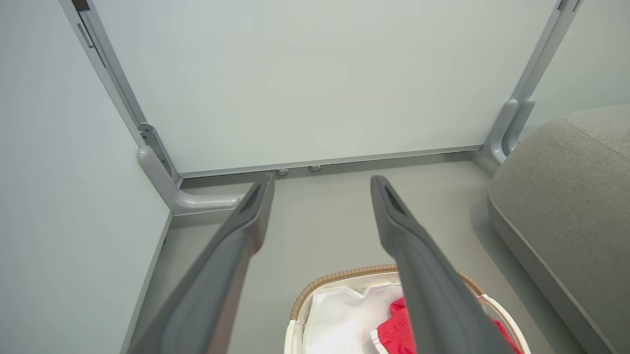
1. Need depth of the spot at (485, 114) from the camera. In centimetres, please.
69
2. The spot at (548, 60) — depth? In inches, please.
24
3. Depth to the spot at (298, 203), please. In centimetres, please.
67
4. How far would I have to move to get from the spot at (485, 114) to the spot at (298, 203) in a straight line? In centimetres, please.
60
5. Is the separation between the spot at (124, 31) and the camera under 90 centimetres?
yep
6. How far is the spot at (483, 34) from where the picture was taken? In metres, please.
0.53
